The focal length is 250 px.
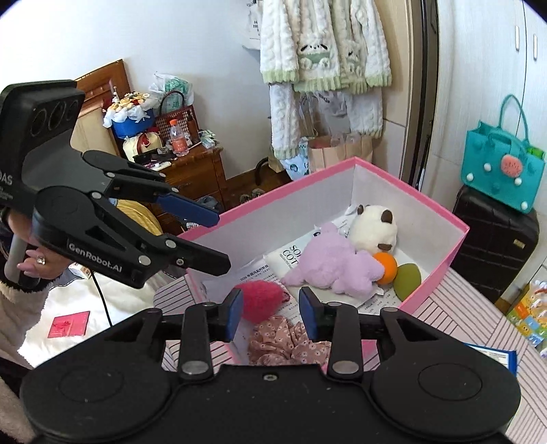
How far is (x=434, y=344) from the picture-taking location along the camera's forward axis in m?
0.058

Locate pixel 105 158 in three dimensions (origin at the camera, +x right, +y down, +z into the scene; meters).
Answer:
(-0.147, -0.070, 0.186)

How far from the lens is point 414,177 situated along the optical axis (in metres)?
1.042

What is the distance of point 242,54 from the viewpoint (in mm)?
1195

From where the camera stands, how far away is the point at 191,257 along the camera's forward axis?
0.159 m

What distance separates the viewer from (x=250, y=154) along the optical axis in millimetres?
1625

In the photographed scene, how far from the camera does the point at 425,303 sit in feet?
0.972

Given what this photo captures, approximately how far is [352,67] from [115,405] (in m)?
1.139

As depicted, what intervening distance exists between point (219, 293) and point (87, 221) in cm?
24.1

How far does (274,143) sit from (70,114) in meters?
0.979

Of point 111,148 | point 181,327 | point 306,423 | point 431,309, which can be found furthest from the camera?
point 111,148

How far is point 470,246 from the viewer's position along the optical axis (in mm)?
705

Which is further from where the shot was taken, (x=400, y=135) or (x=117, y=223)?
(x=400, y=135)

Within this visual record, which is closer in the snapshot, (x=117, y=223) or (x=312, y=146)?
(x=117, y=223)

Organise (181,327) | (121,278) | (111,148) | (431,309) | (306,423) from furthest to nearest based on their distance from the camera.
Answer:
(111,148)
(431,309)
(121,278)
(181,327)
(306,423)

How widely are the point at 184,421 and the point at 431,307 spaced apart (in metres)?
0.351

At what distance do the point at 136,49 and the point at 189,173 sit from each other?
76.0 centimetres

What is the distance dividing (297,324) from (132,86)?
4.462ft

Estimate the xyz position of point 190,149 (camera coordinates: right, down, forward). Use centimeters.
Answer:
(-37.0, -41.2, 110.1)

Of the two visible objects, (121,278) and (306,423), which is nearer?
(306,423)

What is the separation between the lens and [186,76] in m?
1.133

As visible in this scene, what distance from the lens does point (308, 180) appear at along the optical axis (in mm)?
339

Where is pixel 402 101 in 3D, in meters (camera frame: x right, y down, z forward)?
(0.623, -0.639, 0.954)
